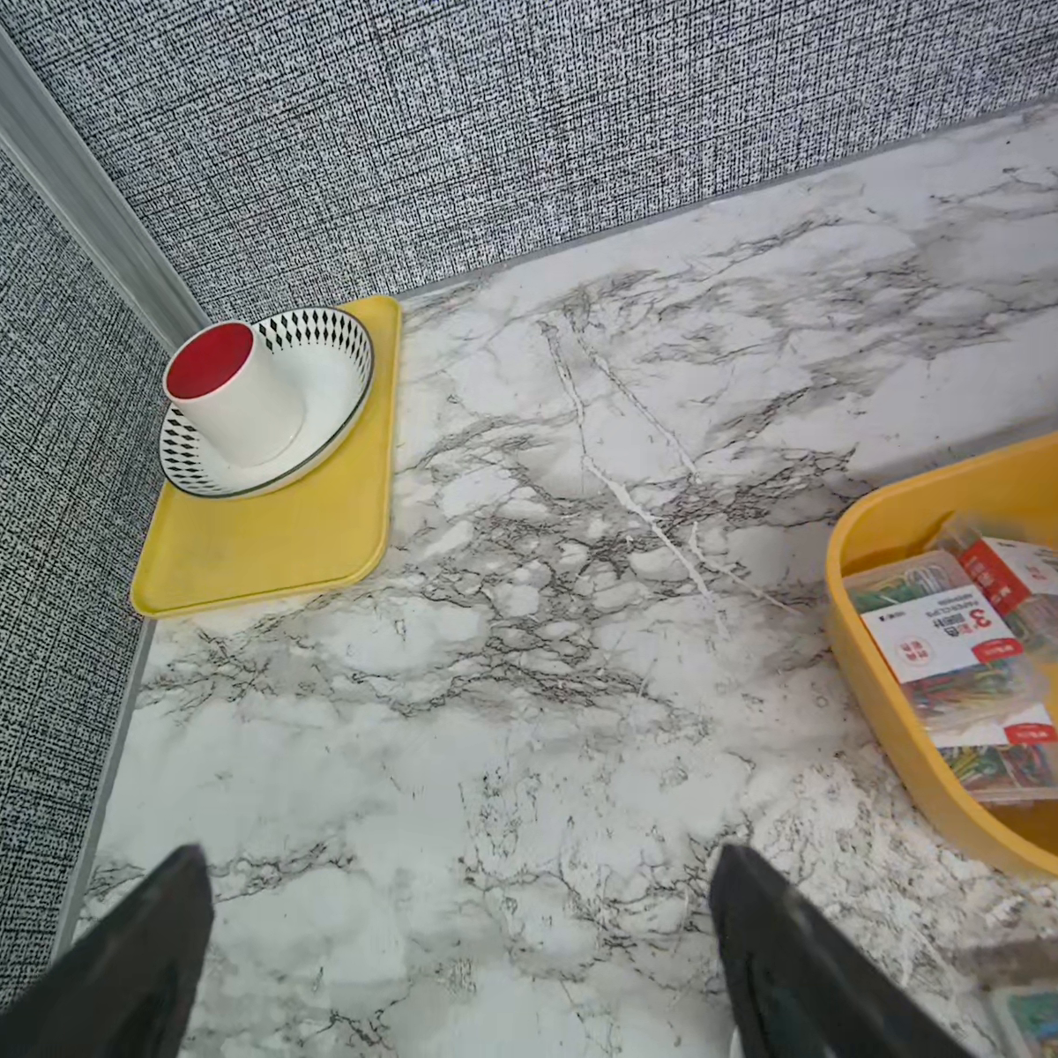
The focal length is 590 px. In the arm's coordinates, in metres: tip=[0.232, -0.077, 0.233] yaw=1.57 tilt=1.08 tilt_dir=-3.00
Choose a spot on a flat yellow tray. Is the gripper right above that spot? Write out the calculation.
Flat yellow tray: pixel (263, 540)
Going straight down, the gripper lands at: (576, 934)
Error right in the picture ≈ -0.211 m
Error up in the picture ≈ 0.245 m
Picture right, in the arm's axes = (cos(yaw), sin(yaw)) = (cos(1.57), sin(1.57)) = (0.001, 1.000)
Picture up, in the arm's axes = (-sin(yaw), cos(yaw)) = (-1.000, 0.001)
Move = error right * picture right + error up * picture up = -0.211 * (0.001, 1.000) + 0.245 * (-1.000, 0.001) = (-0.245, -0.211) m
Goal = tip + move = (0.232, -0.077) + (-0.245, -0.211) = (-0.013, -0.288) m
Length of the move = sqrt((-0.245)^2 + (-0.211)^2) = 0.323 m
Lined up (within 0.02 m)? 0.323 >= 0.02, so no
